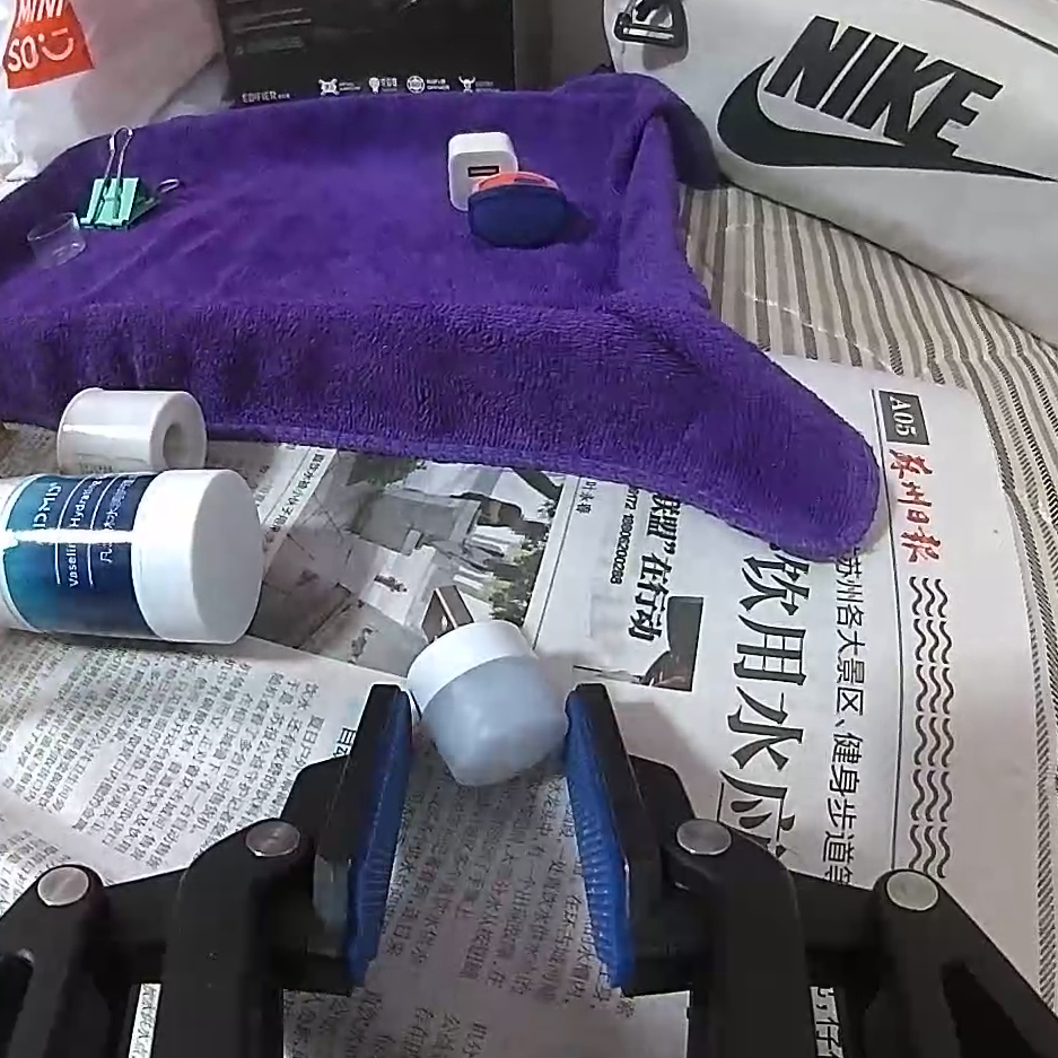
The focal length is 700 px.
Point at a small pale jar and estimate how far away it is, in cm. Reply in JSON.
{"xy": [480, 723], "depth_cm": 10.8}
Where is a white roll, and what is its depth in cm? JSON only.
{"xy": [132, 431], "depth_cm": 15.1}
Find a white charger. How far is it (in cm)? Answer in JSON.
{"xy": [480, 169], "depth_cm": 24.8}
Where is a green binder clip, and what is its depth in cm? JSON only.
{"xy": [115, 203], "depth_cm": 28.4}
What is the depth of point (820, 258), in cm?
24.2
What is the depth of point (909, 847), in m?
0.100
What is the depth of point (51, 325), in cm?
16.8
